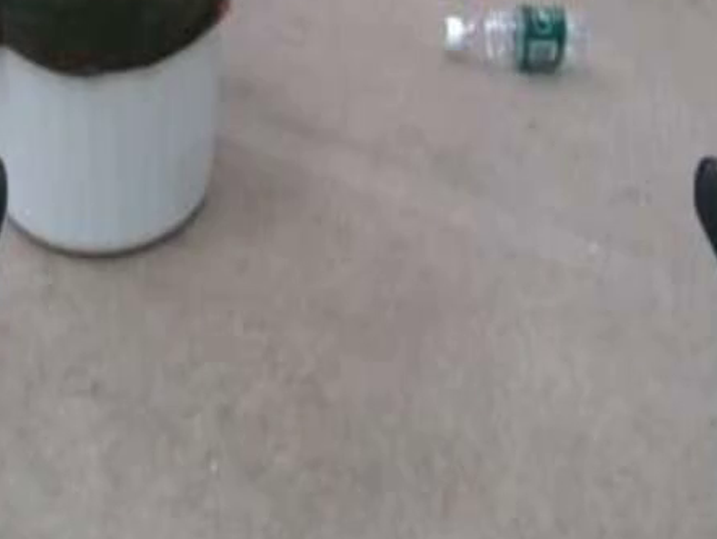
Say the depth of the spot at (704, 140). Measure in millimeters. 935 millimeters
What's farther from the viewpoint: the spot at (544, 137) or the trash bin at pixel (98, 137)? the spot at (544, 137)
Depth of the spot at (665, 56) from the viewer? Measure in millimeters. 1085 millimeters
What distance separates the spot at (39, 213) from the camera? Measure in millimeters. 643 millimeters
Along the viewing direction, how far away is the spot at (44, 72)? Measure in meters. 0.566 meters
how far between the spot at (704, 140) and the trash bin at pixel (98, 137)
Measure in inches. 27.0 inches
